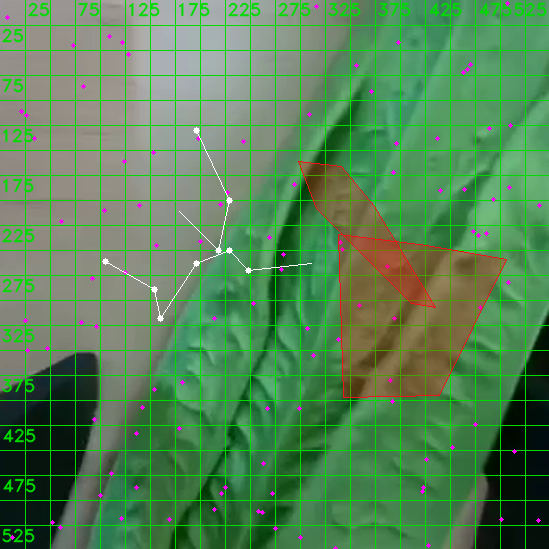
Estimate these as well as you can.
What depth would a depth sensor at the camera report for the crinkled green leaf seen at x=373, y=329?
about 3.8 inches
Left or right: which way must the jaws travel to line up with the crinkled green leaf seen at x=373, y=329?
right
